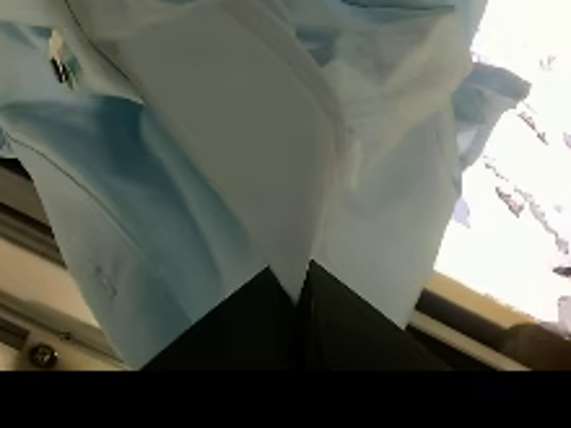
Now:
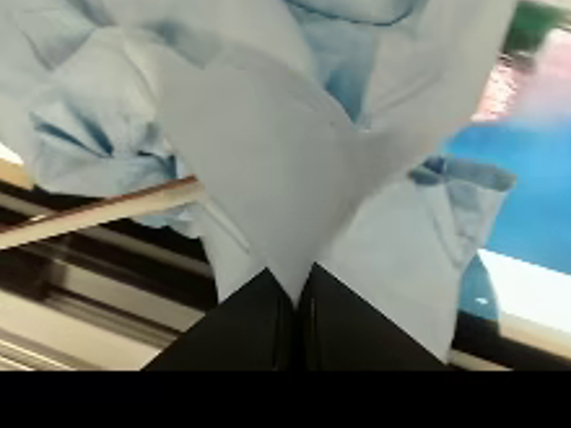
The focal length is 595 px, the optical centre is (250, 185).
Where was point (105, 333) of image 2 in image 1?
[37, 258]
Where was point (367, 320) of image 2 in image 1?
on the gripper
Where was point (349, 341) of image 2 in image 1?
on the gripper
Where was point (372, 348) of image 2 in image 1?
on the gripper
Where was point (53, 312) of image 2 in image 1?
out of view
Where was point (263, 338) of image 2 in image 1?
on the gripper
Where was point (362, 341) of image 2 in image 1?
on the gripper
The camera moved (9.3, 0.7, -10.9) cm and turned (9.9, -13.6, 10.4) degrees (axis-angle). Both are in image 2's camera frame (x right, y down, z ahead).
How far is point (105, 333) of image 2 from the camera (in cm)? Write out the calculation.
Match in image 1: (37, 258)
Lens distortion: small
With the camera's turn undone = (37, 258) rotated by (-9.9, 13.6, -10.4) degrees = (206, 384)
Parallax in x = 206 - 105 = 101 px
Pixels from centre = 206 - 250 = -44 px
Depth = (focal length · move right - pixels from centre · move ahead) / parallax = (595 · 9.3 - (-44) · (-10.9)) / 101 = (5533.5 - 479.6) / 101 = 5053.9 / 101 = 50.0 cm
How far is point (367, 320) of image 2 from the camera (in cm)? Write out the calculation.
Match in image 1: it moves with the camera, so can't triangulate
Depth ≈ 12.2 cm
